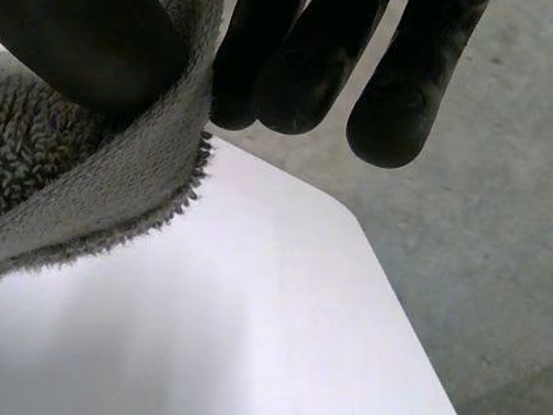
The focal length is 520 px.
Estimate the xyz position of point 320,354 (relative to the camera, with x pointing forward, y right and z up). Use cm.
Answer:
(34.8, 2.7, -9.4)

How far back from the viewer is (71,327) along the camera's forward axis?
25.3 cm

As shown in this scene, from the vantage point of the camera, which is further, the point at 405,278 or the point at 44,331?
the point at 405,278

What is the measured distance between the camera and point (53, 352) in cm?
23.3

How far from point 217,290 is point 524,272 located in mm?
549

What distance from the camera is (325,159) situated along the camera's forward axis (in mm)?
673

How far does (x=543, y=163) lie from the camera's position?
0.69 metres

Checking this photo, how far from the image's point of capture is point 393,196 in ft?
2.29

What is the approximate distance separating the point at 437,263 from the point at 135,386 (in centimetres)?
56.9

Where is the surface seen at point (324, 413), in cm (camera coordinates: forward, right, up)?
(29.9, 2.5, -11.3)

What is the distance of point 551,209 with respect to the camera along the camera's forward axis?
716 millimetres

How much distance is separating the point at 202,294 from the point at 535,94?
0.52 meters

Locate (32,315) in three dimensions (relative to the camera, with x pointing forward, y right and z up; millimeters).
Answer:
(244, -118, -52)

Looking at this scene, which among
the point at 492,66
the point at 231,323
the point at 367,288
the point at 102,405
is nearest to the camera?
the point at 102,405

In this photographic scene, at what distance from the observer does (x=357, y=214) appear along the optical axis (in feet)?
2.31

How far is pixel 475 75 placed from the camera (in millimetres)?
645

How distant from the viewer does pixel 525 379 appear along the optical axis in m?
0.82

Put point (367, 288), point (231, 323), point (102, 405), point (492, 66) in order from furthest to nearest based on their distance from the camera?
point (492, 66), point (367, 288), point (231, 323), point (102, 405)

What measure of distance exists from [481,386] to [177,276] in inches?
25.25

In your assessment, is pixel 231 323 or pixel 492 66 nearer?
pixel 231 323

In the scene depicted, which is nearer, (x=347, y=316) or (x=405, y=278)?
(x=347, y=316)

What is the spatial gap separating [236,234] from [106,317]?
0.597 feet

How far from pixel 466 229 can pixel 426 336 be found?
17.1 cm
